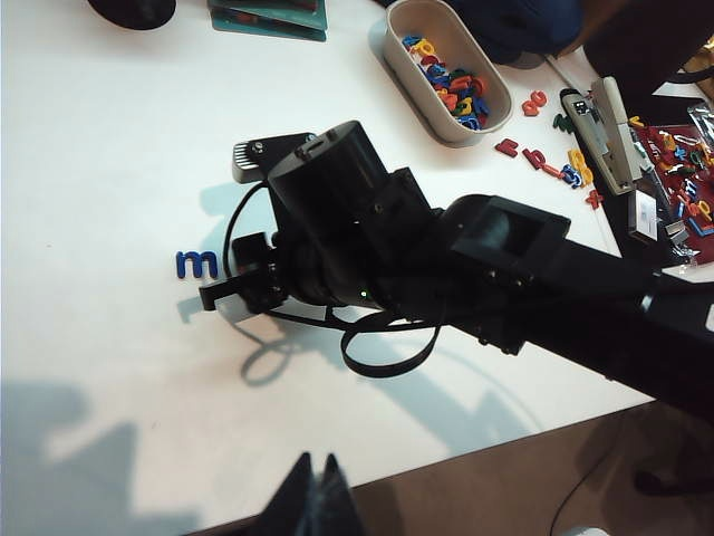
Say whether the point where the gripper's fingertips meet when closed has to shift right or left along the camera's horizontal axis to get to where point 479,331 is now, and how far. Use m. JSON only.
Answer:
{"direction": "right", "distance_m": 0.066}

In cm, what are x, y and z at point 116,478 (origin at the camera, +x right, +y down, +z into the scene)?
(-18.4, 15.4, 37.6)

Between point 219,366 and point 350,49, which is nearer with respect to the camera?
point 219,366

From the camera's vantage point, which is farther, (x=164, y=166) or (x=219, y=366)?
(x=164, y=166)

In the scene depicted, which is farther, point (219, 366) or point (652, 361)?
point (219, 366)

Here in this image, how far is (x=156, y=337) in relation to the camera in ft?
1.372

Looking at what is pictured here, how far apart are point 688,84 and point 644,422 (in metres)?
1.163

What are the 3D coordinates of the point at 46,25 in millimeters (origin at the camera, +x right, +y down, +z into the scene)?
(-297, -227, 470)

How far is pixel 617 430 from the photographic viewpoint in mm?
1598

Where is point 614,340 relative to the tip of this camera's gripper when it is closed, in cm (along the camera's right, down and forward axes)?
(11.9, -0.7, 13.0)

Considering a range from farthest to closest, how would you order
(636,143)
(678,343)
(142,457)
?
(636,143), (142,457), (678,343)

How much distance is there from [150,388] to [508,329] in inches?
11.63

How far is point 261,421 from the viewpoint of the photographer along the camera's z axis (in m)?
0.429

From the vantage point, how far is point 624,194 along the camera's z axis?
717mm

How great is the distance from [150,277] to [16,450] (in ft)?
0.510

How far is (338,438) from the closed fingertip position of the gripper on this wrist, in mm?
372

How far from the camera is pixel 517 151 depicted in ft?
2.191

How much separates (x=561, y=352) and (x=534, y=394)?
337 mm

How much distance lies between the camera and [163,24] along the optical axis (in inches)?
20.37

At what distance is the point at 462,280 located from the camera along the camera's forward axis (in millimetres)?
247

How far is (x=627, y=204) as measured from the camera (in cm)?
71.3

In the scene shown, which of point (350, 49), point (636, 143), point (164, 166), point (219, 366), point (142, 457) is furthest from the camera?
point (636, 143)

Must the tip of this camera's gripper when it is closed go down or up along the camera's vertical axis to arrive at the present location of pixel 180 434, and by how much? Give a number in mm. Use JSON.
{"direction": "down", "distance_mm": 93}

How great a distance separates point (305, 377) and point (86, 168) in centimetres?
26.4

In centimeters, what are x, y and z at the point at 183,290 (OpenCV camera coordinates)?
(-15.8, 1.9, 43.9)

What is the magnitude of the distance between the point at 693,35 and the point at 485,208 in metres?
0.688

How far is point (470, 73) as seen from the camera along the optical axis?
0.641 meters
